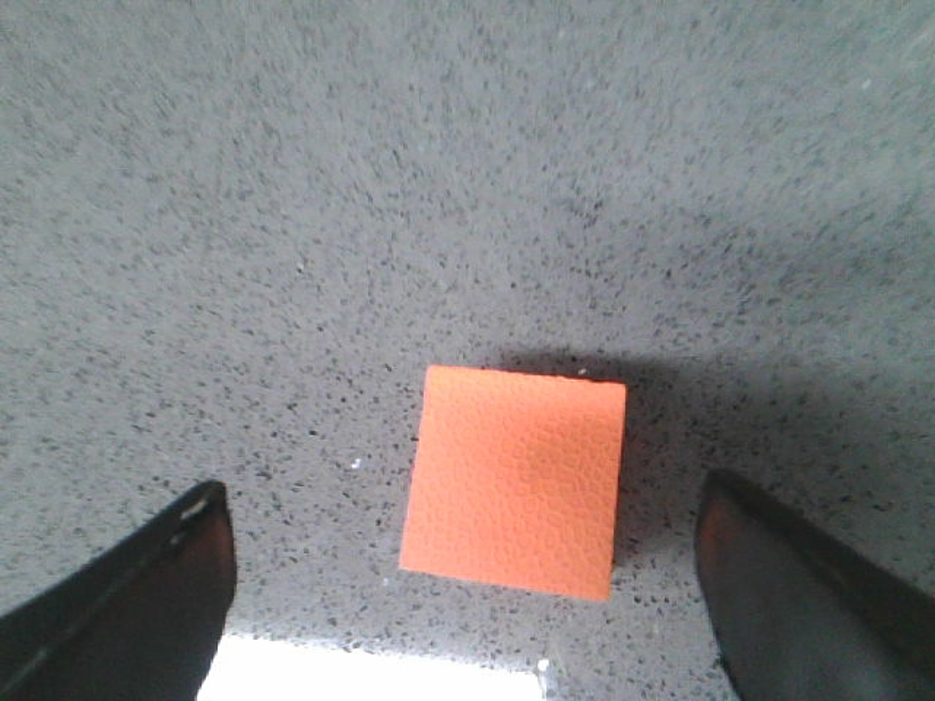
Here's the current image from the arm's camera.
Query: Am I right that the orange cube at (x=514, y=478) is wider than 4.4 centimeters? Return a boolean.
Result: True
Query: The bright white strip at (x=371, y=675) and the orange cube at (x=514, y=478): distance?
Result: About 10.7 centimeters apart.
Query: Estimate the distance between the camera and the bright white strip at (x=371, y=675).
Result: 26.0 centimeters from the camera.
